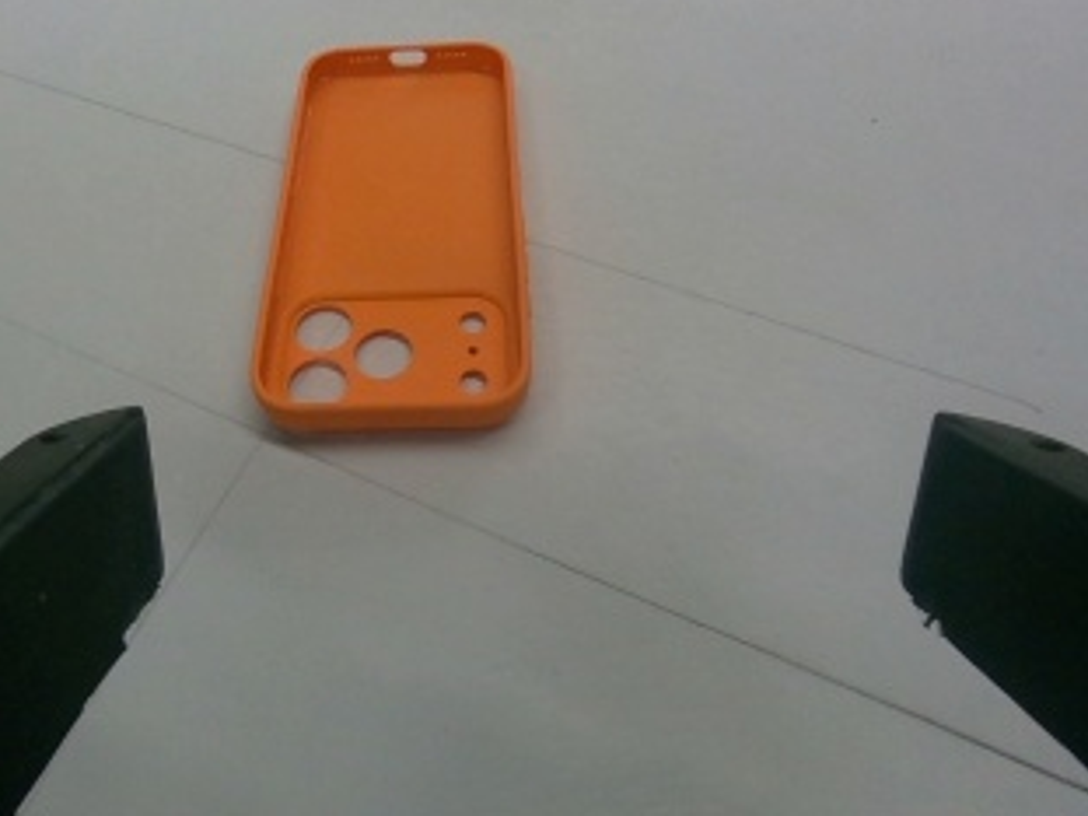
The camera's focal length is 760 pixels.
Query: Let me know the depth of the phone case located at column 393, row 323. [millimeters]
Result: Looks like 224mm.
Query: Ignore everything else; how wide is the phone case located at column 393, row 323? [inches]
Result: 3.1in
